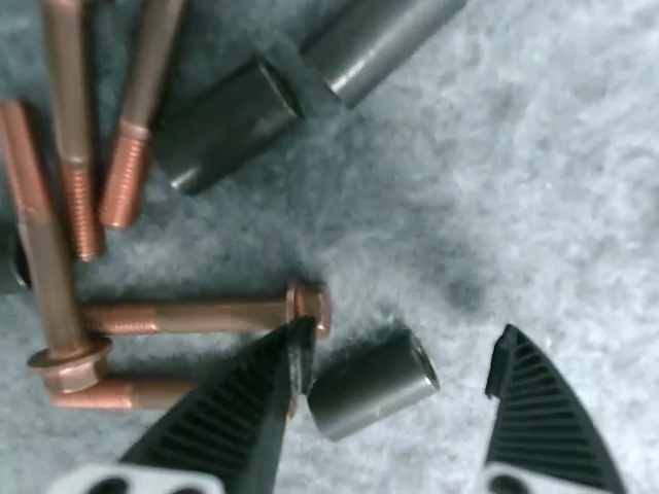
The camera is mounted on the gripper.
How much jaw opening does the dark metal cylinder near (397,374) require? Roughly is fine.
Approximately 2 centimetres.
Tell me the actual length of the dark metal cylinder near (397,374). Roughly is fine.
About 4 centimetres.
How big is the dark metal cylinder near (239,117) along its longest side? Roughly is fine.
About 3 centimetres.
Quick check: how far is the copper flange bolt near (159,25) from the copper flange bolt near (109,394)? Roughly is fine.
They're about 10 centimetres apart.
